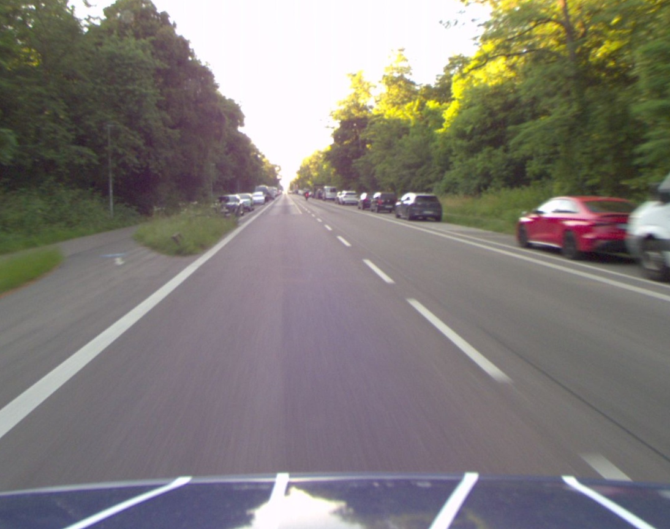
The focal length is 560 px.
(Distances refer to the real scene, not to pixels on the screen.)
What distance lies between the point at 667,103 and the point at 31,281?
2018cm

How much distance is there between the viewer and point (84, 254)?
16.0 m

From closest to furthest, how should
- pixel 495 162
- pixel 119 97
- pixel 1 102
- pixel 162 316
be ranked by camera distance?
pixel 162 316
pixel 1 102
pixel 119 97
pixel 495 162

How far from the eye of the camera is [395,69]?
71.7m

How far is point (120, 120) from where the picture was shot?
2841 centimetres

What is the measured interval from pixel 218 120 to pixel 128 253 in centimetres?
2321

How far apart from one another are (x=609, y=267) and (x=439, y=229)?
1017 cm

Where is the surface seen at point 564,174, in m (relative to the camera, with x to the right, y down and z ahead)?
(11.73, -4.78, 29.95)

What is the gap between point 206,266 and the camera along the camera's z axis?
12531 mm

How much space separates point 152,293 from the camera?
9374 millimetres

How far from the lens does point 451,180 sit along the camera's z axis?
1806 inches

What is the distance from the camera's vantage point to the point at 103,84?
30075mm

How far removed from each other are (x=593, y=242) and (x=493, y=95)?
125ft

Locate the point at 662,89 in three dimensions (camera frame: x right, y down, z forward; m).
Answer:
(12.51, -6.86, 22.20)

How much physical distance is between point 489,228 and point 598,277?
1231 cm

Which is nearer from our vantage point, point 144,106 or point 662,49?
point 662,49

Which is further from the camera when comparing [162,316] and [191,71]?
[191,71]

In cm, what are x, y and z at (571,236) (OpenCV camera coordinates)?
(519, -69, 1311)

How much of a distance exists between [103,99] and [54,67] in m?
6.19

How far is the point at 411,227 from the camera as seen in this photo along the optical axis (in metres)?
24.1

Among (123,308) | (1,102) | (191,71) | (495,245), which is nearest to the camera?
(123,308)

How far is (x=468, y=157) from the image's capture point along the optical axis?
44697 millimetres

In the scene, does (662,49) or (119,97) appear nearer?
(662,49)
